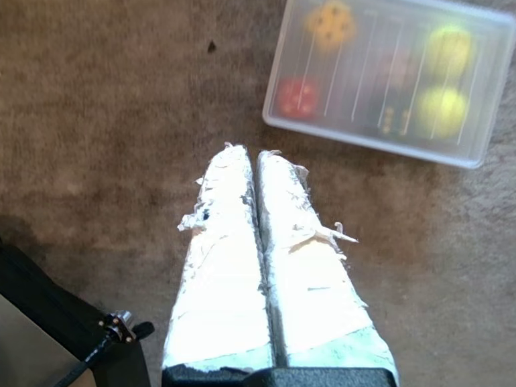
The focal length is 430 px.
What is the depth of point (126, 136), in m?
0.60
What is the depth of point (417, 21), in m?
0.51
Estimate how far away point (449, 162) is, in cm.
51.4
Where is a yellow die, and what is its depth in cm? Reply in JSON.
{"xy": [330, 23], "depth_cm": 51.9}
